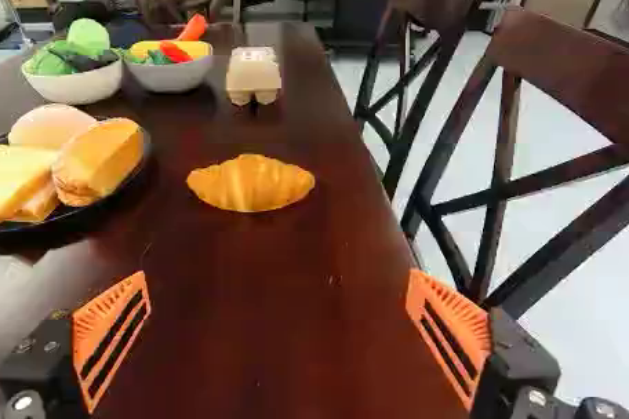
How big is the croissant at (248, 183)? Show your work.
Actual size ≈ 14.8 cm
Edge pixels: (186, 183), (315, 183)
Size in pixels = 315 - 186 = 129 px
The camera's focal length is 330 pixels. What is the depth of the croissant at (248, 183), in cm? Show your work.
Depth = focal length × actual size / size in pixels = 330 × 14.8 / 129 = 37.9 cm
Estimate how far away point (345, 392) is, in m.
0.23
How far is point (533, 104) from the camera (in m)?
2.33
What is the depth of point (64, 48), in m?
0.53
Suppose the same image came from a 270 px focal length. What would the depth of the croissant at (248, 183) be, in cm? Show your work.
Depth = focal length × actual size / size in pixels = 270 × 14.8 / 129 = 31.0 cm
